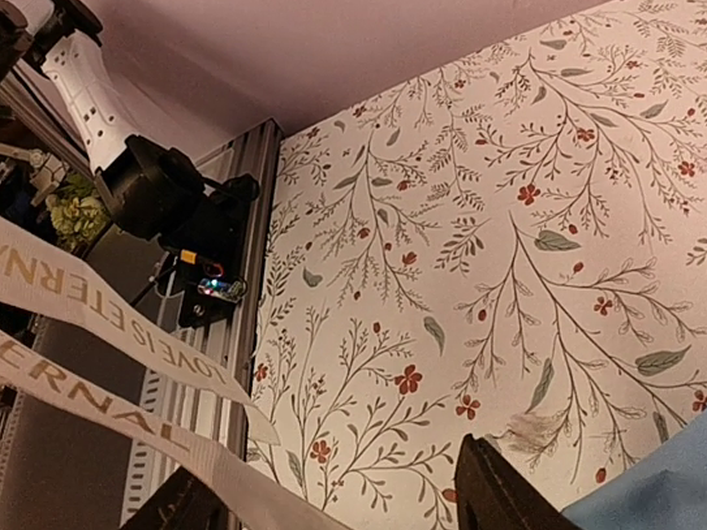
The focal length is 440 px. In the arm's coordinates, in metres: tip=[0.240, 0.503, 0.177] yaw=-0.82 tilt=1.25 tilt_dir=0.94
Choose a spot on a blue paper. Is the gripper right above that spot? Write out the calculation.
Blue paper: pixel (688, 482)
Spot straight below the gripper: (490, 517)
Offset right in the picture ≈ 0.088 m
Offset up in the picture ≈ -0.017 m, ignoring height (the point only appears above the landing spot because of the viewpoint)
Picture right, in the arm's axes = (cos(yaw), sin(yaw)) = (cos(-0.82), sin(-0.82)) = (0.682, -0.731)
Picture up, in the arm's axes = (-sin(yaw), cos(yaw)) = (0.731, 0.682)
Move = offset right · picture right + offset up · picture up = 0.088 · (0.682, -0.731) + (-0.017) · (0.731, 0.682) = (0.048, -0.076) m
Target = tip + move = (0.240, 0.503) + (0.048, -0.076) = (0.288, 0.427) m
Length of the move = √(0.048² + (-0.076)²) = 0.090 m
Lined up (within 0.02 m)? 0.090 ≥ 0.02, so no
